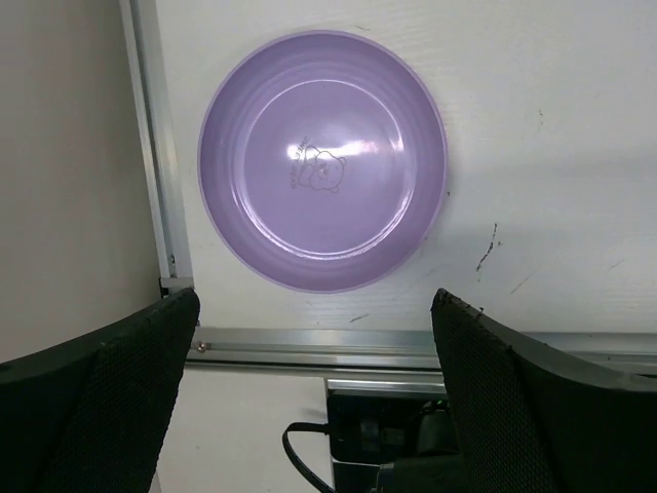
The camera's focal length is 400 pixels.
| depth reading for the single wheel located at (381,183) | Not in this picture |
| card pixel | Not in view |
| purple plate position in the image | (323,160) |
